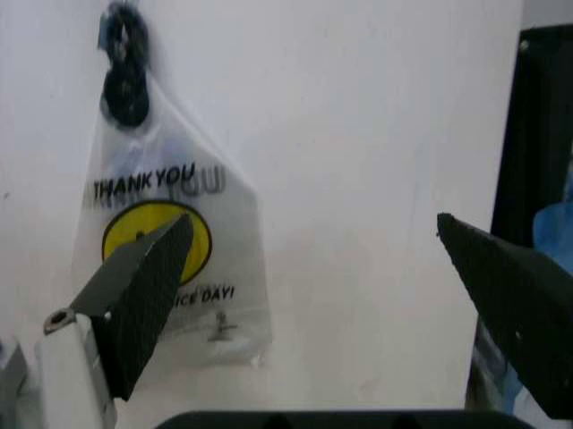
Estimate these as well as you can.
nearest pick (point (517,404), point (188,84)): point (188,84)
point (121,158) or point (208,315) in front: point (121,158)
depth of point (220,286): 0.46 meters
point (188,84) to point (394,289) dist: 0.38 meters
